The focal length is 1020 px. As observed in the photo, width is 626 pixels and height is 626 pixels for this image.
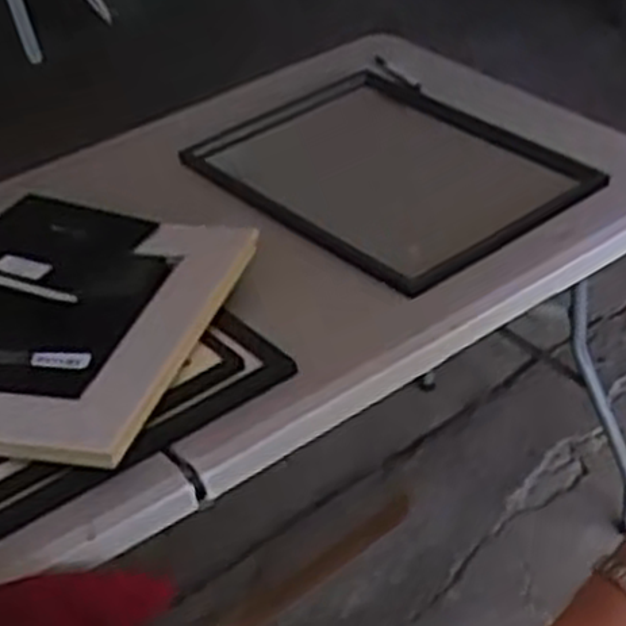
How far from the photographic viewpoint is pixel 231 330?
3.661 ft

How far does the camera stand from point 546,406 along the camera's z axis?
2057 mm

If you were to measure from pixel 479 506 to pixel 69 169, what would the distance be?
3.031 feet

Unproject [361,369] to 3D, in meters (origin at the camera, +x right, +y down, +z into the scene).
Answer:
(0.051, 0.059, 1.066)

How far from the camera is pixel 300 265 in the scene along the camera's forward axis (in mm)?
1196

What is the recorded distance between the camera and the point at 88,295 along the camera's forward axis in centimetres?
116.8

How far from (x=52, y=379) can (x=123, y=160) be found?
21.79 inches

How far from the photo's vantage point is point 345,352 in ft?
3.574

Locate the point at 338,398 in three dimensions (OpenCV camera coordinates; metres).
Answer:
(0.027, 0.087, 1.046)

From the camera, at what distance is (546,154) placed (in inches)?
53.21

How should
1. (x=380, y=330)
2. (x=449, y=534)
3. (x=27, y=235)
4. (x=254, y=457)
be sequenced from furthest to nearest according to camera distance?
1. (x=449, y=534)
2. (x=27, y=235)
3. (x=380, y=330)
4. (x=254, y=457)

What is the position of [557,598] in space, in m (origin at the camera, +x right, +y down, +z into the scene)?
(0.416, 0.487, 1.669)

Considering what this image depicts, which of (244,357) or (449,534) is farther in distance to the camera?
(449,534)

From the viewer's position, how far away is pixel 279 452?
1.014 metres

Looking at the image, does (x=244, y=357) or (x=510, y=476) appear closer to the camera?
(x=244, y=357)

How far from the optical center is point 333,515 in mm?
1920

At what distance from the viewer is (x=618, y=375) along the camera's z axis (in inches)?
83.81

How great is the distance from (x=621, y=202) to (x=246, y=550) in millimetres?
941

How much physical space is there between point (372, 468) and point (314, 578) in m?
1.157

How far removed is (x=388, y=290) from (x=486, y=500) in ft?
2.789

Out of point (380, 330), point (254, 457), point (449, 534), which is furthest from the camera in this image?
point (449, 534)

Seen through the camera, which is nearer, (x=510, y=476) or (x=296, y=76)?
(x=296, y=76)

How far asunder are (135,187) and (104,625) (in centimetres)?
76.8
